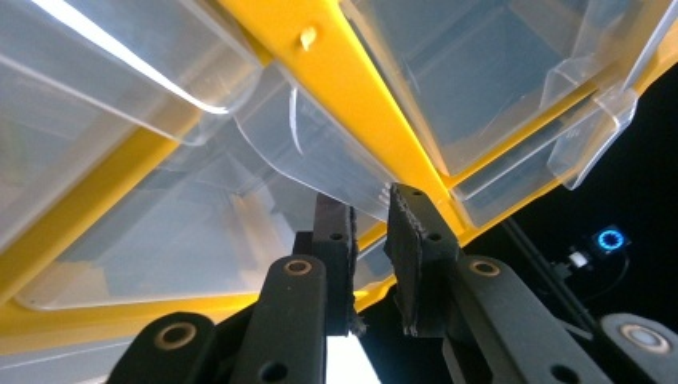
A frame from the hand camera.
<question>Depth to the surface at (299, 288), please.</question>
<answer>around 0.065 meters</answer>
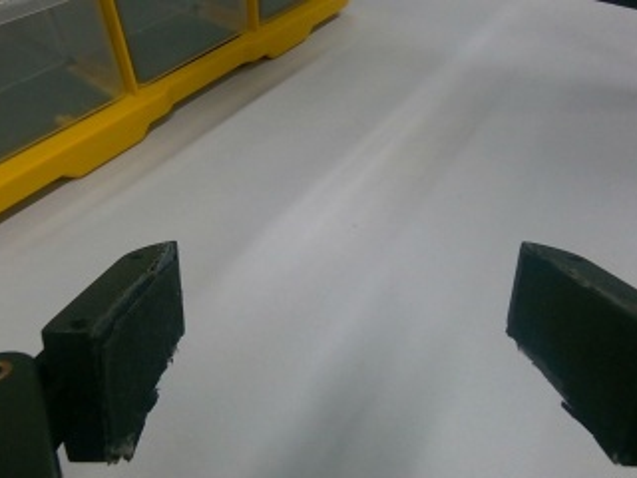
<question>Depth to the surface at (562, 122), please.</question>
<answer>around 0.330 meters</answer>
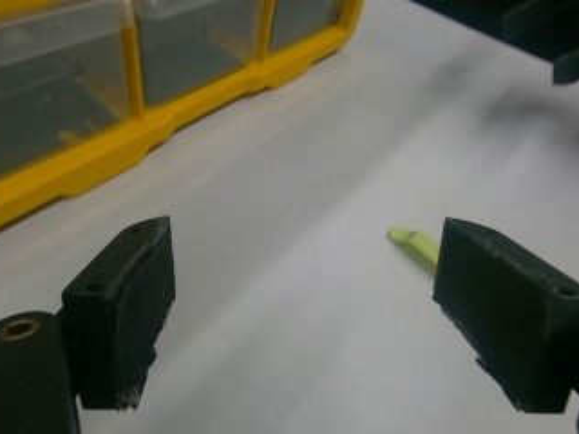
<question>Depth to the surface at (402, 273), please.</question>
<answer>around 0.250 meters</answer>
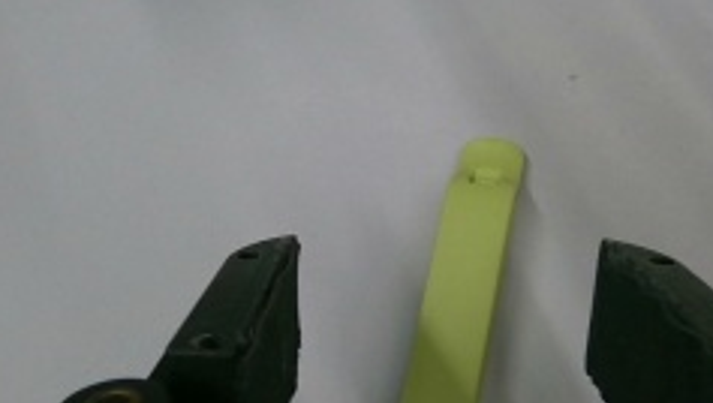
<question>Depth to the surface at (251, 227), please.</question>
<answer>around 0.147 meters</answer>
